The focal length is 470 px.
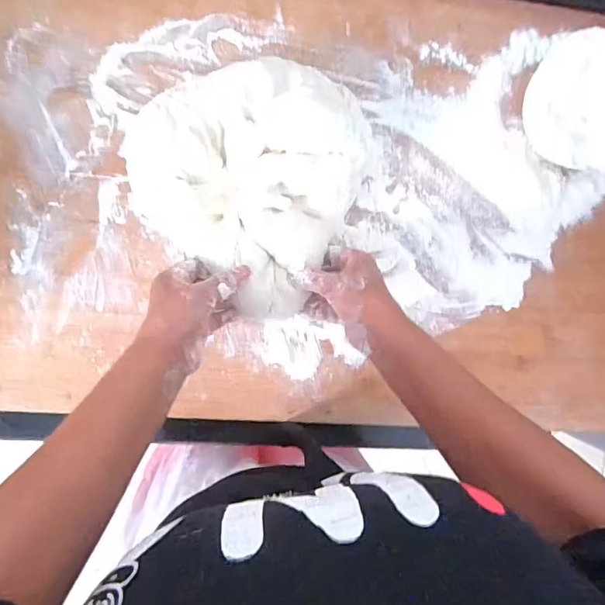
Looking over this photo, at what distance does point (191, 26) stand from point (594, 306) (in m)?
0.574

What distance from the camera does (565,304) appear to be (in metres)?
0.583

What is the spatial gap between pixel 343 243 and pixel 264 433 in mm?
339

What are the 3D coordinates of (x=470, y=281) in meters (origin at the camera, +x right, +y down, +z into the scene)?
(0.200, -0.024, 0.560)

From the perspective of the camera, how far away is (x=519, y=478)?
340mm

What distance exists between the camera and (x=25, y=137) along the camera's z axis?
0.483 metres

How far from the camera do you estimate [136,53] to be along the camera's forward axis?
500 mm

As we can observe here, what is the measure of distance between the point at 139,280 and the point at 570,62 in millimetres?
502

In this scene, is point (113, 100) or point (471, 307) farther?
point (471, 307)

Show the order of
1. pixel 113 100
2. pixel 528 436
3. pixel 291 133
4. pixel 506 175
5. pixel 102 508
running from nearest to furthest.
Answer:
pixel 102 508 → pixel 528 436 → pixel 291 133 → pixel 113 100 → pixel 506 175

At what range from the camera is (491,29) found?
0.556m

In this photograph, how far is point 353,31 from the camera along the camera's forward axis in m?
0.529

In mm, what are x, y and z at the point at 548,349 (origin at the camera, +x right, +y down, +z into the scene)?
(305, 58, 583)

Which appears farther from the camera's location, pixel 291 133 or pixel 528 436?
pixel 291 133

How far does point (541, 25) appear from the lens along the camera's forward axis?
1.861 feet

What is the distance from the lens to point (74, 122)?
0.490 m

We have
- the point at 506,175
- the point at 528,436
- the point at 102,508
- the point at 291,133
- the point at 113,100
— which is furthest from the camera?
the point at 506,175

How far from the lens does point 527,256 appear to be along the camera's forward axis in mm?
571

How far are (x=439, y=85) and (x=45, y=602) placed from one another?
0.591 meters

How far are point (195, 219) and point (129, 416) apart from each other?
0.211 m

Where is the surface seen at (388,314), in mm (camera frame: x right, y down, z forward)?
(74, 10, 408)

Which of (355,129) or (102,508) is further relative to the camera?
(355,129)

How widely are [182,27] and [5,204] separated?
26.4 cm
